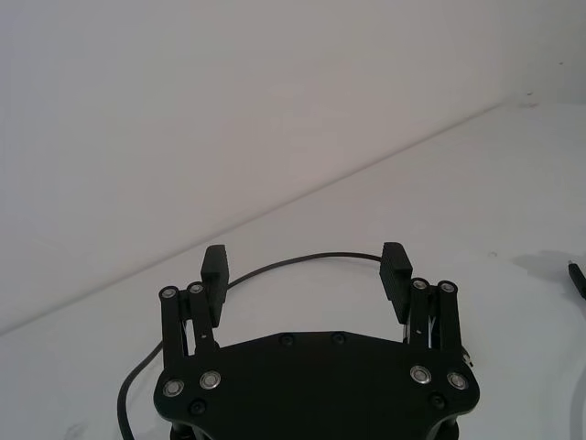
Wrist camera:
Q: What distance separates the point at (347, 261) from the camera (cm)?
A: 38.4 cm.
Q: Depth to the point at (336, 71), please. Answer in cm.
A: 48.5 cm.
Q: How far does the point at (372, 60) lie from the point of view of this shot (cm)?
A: 51.2 cm.
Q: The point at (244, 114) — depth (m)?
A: 0.434 m.
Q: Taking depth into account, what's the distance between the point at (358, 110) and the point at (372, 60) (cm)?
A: 7.0 cm.
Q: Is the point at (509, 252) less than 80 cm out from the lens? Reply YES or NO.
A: YES.
